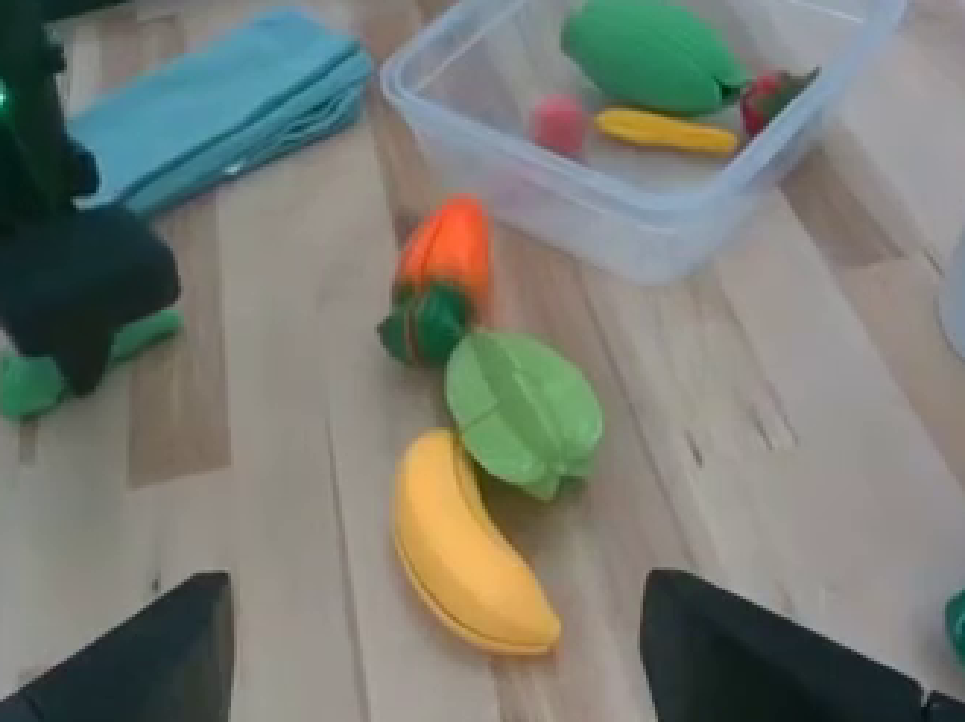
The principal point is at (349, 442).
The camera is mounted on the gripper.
Prompt: Report the vector from the camera to the banana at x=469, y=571 as three numbers in cm, with axes x right, y down, z forward.
Response: (3.9, 4.3, 32.0)

